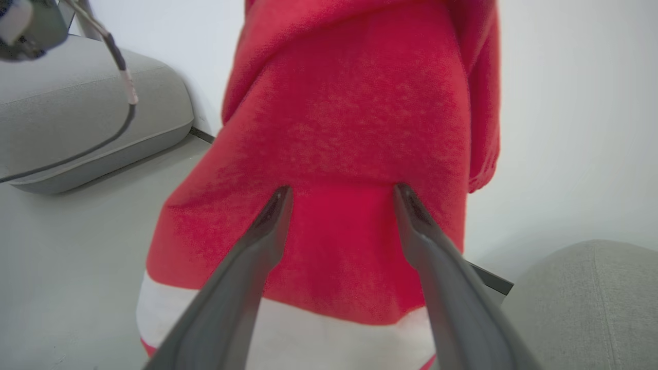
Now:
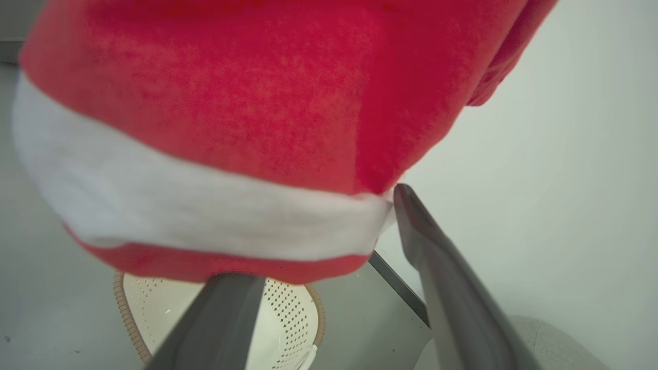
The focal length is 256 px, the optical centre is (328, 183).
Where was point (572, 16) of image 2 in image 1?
out of view
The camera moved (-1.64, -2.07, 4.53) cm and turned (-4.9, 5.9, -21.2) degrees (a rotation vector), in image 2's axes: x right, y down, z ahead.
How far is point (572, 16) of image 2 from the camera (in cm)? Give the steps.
Match in image 1: out of view, so can't triangulate
Depth by eye ≈ 32.3 cm
